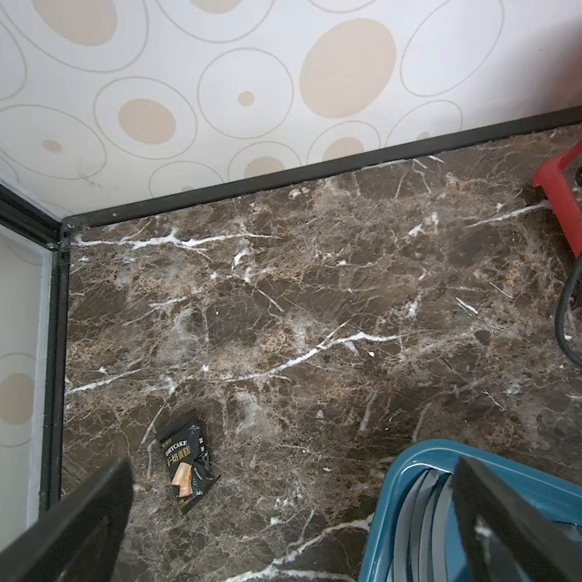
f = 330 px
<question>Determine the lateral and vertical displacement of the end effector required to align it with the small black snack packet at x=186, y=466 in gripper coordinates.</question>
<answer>106 millimetres to the left, then 206 millimetres down.</answer>
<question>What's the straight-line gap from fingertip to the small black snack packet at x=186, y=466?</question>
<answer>278 millimetres.</answer>
